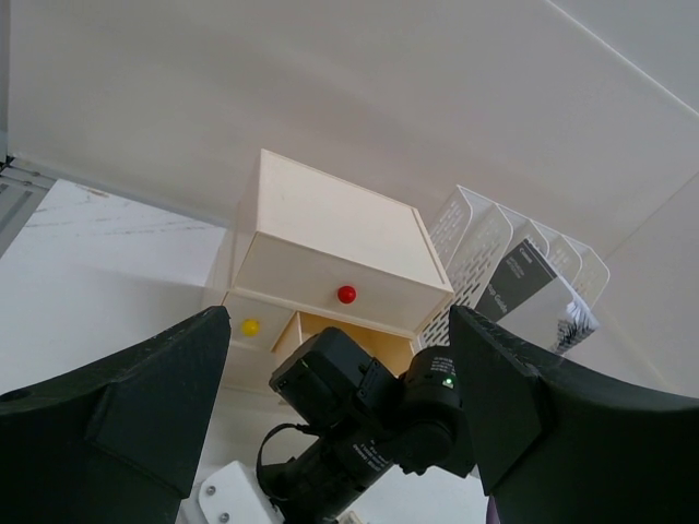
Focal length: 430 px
The gripper needs to line up with the drawer seen at 270,317; what side-to-side move does that take? Write numbers in words. Left: eight centimetres.
how much further forward from the fingertips to the drawer seen at 270,317
Write numbers in words. Seventeen centimetres.
What's the camera depth reading for the red knob? Write numbers in words. Forty-four centimetres.
